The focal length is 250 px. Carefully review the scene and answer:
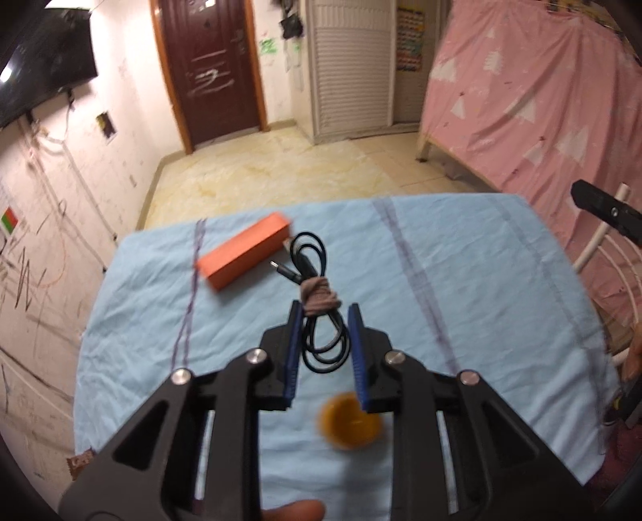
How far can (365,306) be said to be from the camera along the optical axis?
0.626 ft

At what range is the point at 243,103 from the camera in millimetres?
2027

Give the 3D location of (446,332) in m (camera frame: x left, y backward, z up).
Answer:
(-0.096, -0.171, -0.063)

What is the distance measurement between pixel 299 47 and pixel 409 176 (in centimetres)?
134.6

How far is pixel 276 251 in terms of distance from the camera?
228 millimetres

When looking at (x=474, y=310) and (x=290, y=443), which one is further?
(x=474, y=310)

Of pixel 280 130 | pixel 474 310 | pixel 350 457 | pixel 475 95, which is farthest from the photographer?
pixel 280 130

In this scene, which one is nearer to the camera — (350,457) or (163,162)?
(350,457)

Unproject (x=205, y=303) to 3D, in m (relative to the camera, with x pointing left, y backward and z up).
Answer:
(0.103, -0.194, -0.044)

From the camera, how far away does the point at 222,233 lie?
0.247m

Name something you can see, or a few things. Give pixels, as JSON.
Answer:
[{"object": "black cable", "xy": [317, 321]}, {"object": "brownish tie", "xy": [319, 297]}]

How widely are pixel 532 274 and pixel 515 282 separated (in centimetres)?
3.4

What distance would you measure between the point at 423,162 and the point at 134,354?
2.069 m

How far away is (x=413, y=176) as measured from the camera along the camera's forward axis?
1652 millimetres

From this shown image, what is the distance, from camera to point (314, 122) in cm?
184.8

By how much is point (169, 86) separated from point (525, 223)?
259.5 cm

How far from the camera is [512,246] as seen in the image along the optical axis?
0.224 metres

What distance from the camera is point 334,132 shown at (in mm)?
1975
